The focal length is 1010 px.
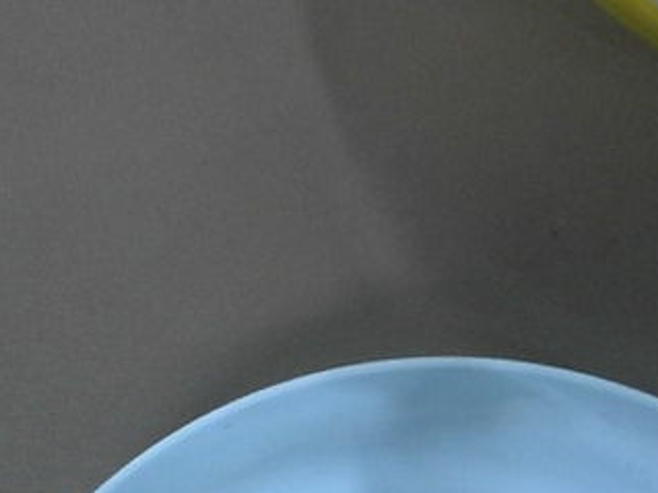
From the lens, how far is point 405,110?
0.659 ft

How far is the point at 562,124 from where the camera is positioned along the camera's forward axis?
193 millimetres

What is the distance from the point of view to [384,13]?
20.3 cm

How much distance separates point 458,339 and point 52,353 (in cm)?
8.5

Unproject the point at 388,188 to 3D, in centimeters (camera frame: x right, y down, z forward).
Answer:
(1.2, -1.1, 20.1)

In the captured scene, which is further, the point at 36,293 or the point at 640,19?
the point at 36,293

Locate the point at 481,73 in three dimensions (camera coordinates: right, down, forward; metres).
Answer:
(0.030, -0.034, 0.198)

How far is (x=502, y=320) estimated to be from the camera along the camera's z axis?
19.4 centimetres

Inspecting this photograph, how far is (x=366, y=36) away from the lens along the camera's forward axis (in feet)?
0.667

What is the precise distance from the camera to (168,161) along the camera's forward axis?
0.699ft

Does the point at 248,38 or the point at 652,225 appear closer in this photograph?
the point at 652,225

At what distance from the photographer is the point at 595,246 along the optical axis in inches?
7.50

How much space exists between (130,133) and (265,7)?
3.8cm

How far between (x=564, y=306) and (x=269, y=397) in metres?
0.058

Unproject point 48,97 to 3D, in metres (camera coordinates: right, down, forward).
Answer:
(-0.058, -0.031, 0.220)

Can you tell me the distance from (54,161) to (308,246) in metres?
0.057

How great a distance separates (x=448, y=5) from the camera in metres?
0.200

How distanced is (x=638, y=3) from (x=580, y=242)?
4.7cm

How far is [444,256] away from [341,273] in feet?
0.069

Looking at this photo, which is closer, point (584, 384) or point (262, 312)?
point (584, 384)

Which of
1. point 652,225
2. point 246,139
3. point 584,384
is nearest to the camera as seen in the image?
point 584,384

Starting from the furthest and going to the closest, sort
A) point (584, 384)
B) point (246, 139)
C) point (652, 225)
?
1. point (246, 139)
2. point (652, 225)
3. point (584, 384)

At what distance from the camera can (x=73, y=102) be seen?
8.61 inches
